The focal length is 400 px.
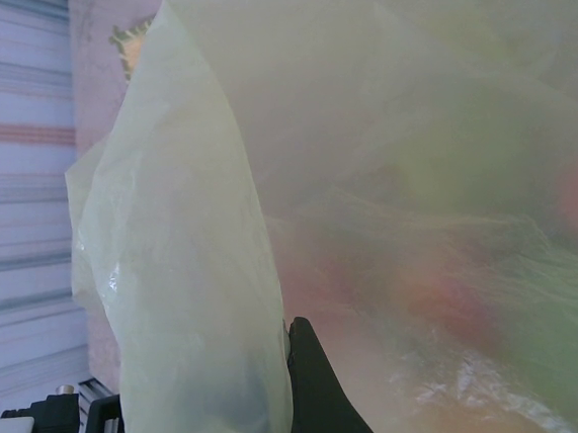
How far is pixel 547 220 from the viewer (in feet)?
0.658

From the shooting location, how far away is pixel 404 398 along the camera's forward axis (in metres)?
0.263

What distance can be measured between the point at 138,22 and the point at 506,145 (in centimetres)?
47.1

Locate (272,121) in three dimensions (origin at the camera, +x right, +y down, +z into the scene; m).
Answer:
(-0.013, -0.077, 0.323)

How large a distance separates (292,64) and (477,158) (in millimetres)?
161

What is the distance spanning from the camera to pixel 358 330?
288mm

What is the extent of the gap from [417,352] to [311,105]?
18.9 centimetres

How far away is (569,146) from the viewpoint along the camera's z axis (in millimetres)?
191

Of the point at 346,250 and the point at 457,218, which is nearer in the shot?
the point at 457,218

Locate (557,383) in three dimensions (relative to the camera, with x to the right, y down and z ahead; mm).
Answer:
(134, 84, 202)

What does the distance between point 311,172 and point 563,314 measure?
0.181m

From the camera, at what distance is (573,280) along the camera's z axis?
0.195m

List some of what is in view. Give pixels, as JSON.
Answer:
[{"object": "bag film", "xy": [195, 267]}]

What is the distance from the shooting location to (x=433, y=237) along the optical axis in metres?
0.243

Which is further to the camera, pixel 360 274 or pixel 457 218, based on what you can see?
pixel 360 274

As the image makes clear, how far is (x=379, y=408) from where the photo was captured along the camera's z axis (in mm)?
279

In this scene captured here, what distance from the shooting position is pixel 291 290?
0.330 m

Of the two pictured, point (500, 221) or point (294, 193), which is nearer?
point (500, 221)
